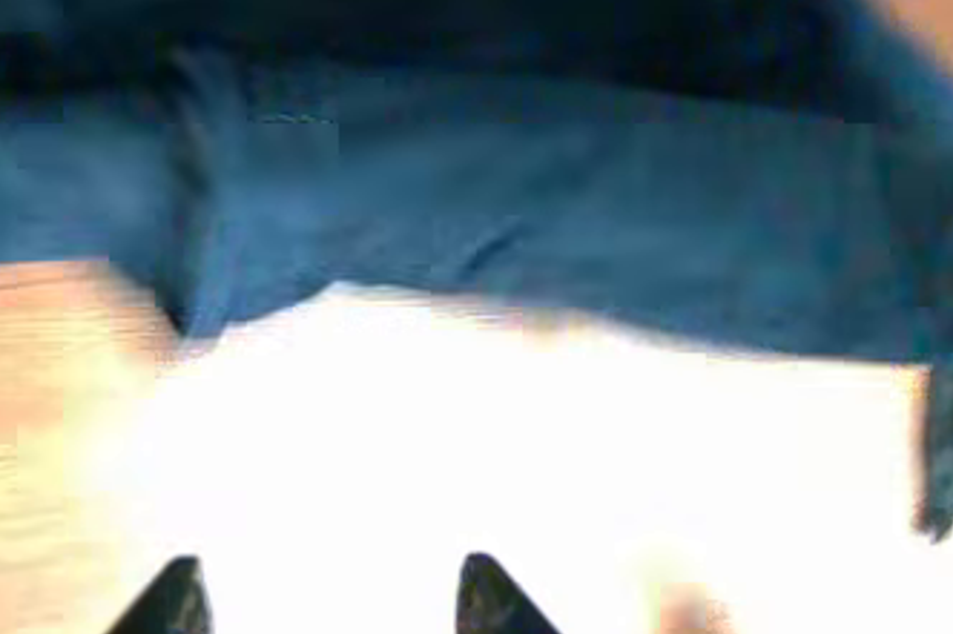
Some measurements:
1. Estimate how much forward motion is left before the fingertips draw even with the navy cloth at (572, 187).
0.196 m ahead.
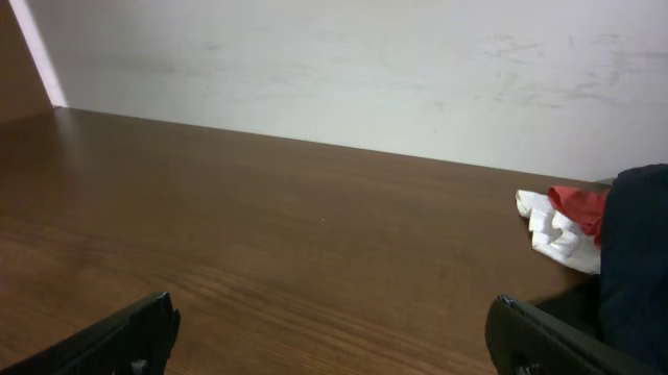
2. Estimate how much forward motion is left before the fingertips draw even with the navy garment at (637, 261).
0.174 m ahead.
